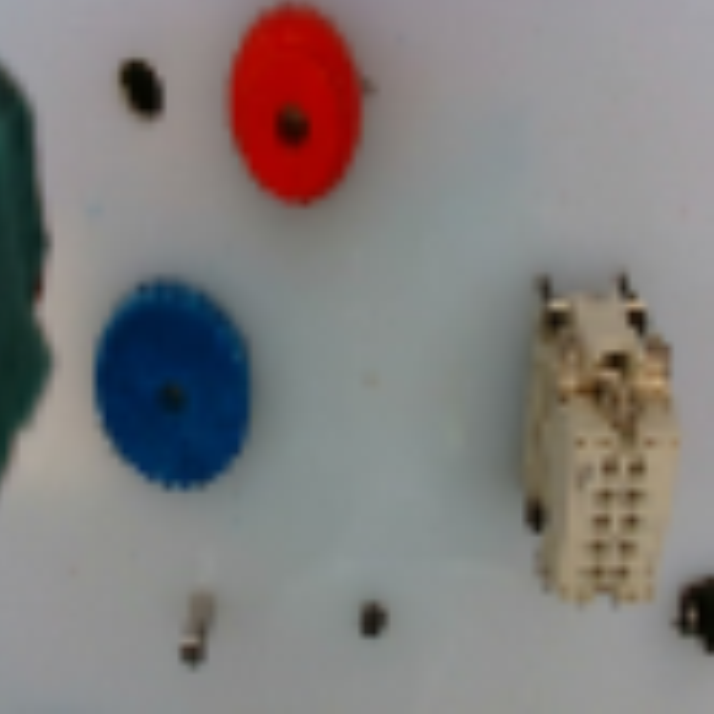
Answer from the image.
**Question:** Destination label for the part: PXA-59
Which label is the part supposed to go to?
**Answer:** The part should go to PXA-59.

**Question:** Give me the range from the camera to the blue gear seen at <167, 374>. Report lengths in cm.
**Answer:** approx. 37.8 cm

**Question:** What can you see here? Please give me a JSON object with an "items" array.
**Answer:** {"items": ["red round disc with a hole", "blue round gear", "beige block with two rows of holes", "small dark oval piece", "small silvery pin-like piece", "tiny dark piece", "dark green object at the left edge", "dark object at the right edge"]}

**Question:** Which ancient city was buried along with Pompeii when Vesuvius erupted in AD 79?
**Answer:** Herculaneum

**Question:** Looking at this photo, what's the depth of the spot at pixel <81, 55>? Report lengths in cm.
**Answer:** approx. 34.2 cm

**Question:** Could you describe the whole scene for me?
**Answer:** Several parts are spread out on a pale, plain surface. A red disc and a blue gear lie towards the left, and a beige block with rows of holes stands on the right. A few small dark or metallic pieces are scattered around, and a dark green shape pokes in at the left edge.

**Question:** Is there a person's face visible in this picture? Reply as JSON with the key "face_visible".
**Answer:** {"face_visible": false}

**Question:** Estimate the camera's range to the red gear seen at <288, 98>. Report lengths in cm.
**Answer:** approx. 29.9 cm

